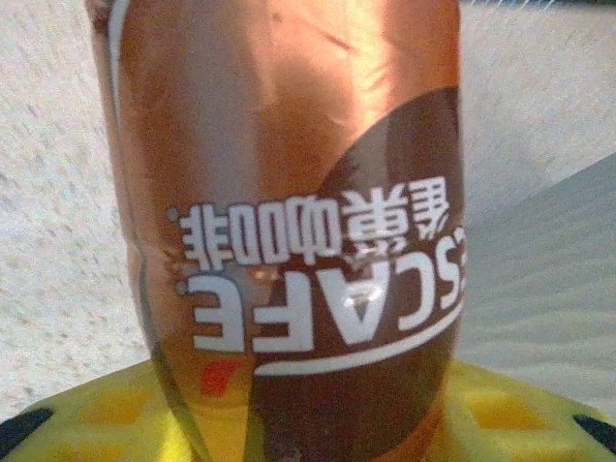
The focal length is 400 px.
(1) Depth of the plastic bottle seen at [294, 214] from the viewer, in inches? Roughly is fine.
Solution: 2
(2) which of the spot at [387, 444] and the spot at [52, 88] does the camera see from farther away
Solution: spot at [52, 88]
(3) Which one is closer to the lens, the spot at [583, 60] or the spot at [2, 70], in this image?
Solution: spot at [2, 70]
